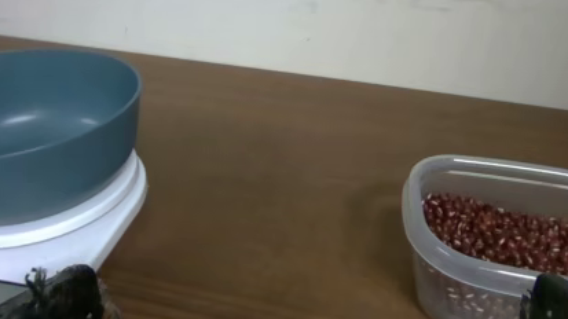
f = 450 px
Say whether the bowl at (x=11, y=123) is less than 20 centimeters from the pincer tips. no
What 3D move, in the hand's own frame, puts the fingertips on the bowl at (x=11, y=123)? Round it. In the end effector's own frame, reaching the bowl at (x=11, y=123) takes a move of 25 centimeters left, 8 centimeters down and 26 centimeters forward.
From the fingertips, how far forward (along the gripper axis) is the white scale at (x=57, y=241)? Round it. Roughly 16 centimeters ahead of the tips.
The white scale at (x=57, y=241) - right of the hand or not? no
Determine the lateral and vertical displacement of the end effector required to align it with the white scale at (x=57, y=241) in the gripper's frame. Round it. It's 17 centimeters left and 12 centimeters down in the gripper's frame.
